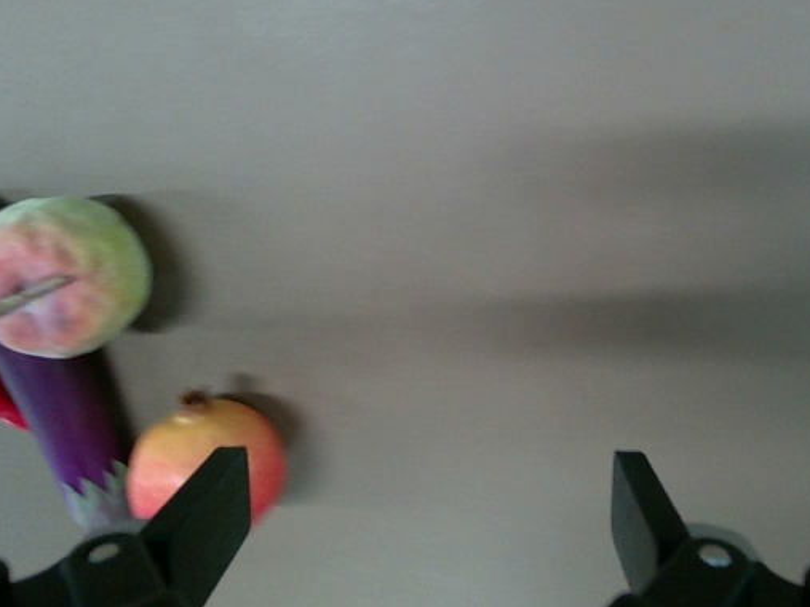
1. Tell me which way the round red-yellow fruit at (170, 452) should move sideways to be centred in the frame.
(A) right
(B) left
(A)
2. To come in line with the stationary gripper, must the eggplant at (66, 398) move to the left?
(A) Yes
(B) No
(B)
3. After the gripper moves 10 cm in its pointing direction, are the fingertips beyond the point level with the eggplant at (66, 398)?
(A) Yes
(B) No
(B)
